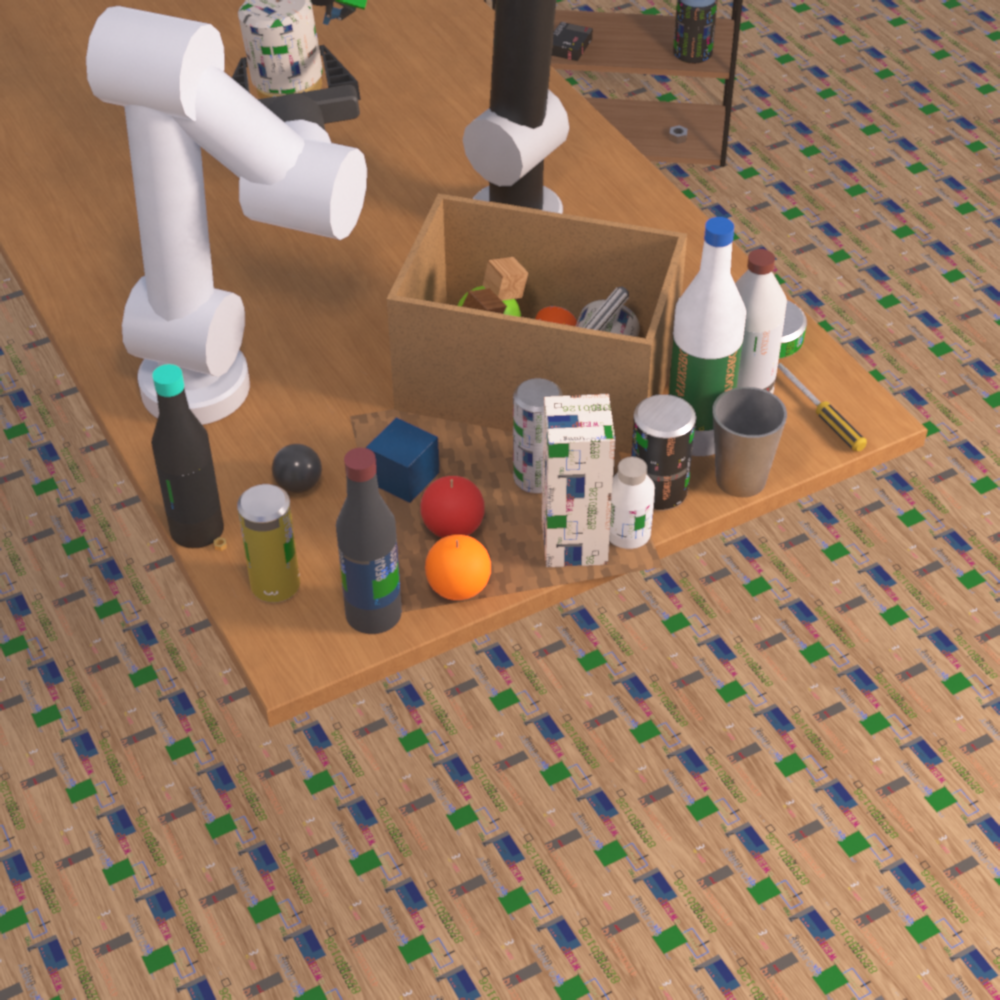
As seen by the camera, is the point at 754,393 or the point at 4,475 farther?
the point at 4,475

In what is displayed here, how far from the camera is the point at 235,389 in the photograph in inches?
80.85

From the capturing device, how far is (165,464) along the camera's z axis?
1833 mm

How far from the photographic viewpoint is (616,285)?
210.0cm

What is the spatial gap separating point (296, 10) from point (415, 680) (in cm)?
127.1

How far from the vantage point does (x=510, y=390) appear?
2000mm

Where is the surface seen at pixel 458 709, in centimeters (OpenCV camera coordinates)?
(-6.9, 34.9, 292.6)

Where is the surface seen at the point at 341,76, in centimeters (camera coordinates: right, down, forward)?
(-18.3, -49.0, 203.0)

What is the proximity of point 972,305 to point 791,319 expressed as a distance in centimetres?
163.6

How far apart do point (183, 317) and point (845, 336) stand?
1916 mm

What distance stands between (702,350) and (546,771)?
1.122 m

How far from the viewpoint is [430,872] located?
2.711 meters

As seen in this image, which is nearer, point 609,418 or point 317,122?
point 609,418

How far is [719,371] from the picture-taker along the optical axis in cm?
192.5

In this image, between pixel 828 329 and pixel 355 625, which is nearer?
pixel 355 625

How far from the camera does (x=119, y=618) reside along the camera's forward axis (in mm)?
3065

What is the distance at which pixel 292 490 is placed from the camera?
1.954 m
